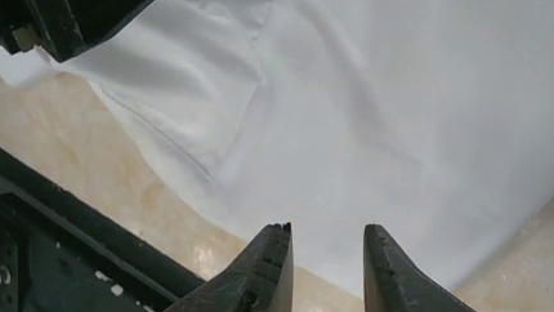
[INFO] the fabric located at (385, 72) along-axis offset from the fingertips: 3 in
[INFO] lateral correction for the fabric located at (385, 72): Right
